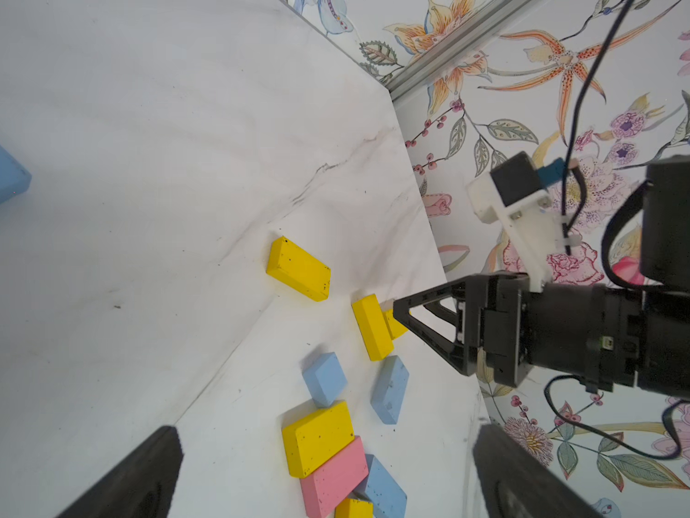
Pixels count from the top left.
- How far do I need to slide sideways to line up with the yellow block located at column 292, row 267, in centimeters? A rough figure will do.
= left: 3
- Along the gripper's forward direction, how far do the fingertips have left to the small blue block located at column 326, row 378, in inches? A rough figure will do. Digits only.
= 5
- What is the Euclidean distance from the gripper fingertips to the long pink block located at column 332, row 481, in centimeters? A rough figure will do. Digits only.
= 16
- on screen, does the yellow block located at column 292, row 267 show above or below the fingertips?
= above
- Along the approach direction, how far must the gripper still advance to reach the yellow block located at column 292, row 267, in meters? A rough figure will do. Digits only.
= 0.17
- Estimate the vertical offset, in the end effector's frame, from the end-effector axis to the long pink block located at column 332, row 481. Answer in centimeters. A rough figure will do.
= down: 14
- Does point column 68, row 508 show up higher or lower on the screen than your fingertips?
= lower
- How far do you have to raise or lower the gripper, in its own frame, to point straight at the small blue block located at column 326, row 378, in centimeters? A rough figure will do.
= down: 10
